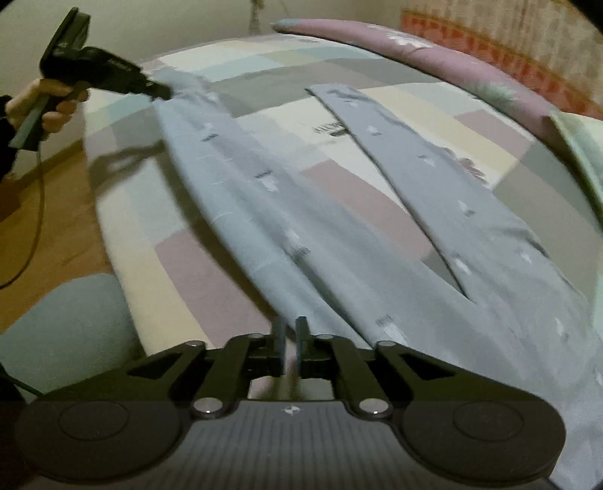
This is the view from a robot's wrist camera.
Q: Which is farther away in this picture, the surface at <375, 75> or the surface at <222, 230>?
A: The surface at <375, 75> is further away.
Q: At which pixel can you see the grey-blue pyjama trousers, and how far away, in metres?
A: <263, 211>, 0.212 meters
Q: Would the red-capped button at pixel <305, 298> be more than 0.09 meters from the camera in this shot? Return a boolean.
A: No red-capped button in view, so I can't say.
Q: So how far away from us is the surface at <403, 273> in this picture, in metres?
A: About 0.233 meters from the camera.
